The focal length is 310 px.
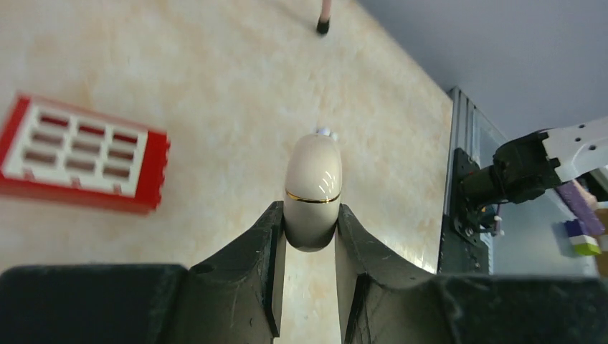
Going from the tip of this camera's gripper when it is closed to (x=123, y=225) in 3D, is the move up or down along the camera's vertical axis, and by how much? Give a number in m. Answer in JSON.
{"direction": "down", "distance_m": 0.023}

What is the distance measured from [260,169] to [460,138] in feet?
1.623

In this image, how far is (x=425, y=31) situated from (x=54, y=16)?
0.657 m

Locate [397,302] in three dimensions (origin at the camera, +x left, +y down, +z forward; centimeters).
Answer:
(-1.3, 2.0, 4.7)

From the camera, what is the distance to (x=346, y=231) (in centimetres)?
11.2

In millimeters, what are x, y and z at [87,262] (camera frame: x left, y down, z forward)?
(160, 65, 221)

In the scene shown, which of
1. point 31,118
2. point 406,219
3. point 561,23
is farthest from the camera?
point 561,23

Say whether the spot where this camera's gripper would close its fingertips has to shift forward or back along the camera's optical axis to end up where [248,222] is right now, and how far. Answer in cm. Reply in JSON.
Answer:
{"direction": "forward", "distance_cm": 15.6}

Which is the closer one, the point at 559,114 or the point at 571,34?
the point at 571,34

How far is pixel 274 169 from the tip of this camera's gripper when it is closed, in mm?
203

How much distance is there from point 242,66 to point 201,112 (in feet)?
0.312

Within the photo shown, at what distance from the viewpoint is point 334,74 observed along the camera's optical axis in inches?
19.06

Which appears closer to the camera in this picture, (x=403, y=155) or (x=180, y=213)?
(x=180, y=213)

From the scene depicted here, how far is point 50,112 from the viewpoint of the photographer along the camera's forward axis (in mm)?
215

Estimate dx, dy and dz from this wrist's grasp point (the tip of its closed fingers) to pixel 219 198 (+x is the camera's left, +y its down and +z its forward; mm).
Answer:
(86, 6, 148)

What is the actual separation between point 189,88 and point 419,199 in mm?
362

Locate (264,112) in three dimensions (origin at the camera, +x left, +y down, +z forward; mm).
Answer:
(54, -72, 372)

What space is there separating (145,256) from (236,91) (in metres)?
0.204

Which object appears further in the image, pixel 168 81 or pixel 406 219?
pixel 406 219

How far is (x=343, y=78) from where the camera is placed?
0.495 m

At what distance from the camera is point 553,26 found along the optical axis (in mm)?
599

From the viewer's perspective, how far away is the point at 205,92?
0.335 m

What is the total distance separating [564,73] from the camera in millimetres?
651

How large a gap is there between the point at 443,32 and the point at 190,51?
56.4 cm

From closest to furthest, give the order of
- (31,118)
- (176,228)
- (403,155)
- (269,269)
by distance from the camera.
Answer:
(269,269) < (31,118) < (176,228) < (403,155)

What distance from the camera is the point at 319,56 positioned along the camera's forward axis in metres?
0.482

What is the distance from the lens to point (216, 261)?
3.22 inches
